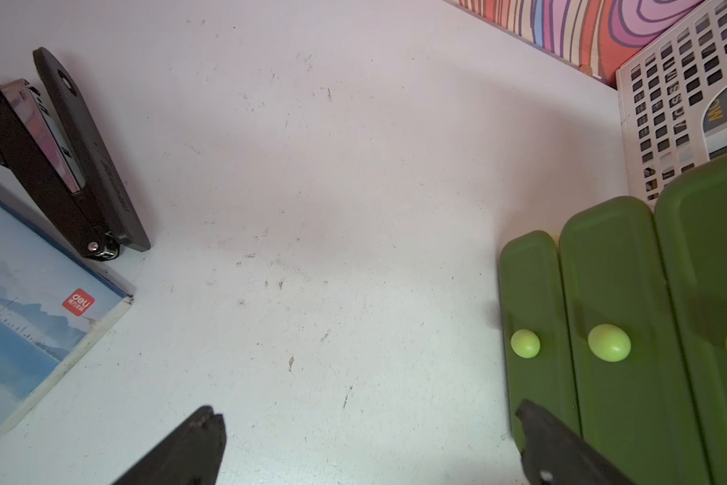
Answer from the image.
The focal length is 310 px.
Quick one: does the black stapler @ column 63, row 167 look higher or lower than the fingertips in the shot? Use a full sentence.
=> In the shot, the black stapler @ column 63, row 167 appears higher than the fingertips.
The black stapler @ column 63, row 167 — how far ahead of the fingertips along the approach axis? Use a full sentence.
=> The approach depth from the fingertips to the black stapler @ column 63, row 167 is about 6.4 inches.
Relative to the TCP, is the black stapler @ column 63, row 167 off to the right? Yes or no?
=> No.
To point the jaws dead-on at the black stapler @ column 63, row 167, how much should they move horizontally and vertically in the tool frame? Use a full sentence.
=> To line the gripper up with the black stapler @ column 63, row 167 in its own frame, it should move 8.6 inches to the left and 1.4 inches up.
